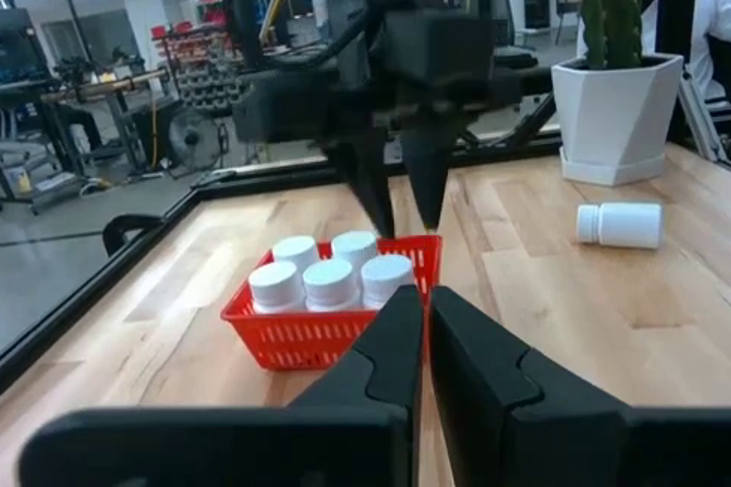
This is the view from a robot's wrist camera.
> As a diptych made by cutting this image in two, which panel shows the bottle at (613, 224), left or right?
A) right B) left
A) right
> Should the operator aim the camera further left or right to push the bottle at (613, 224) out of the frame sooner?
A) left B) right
A) left
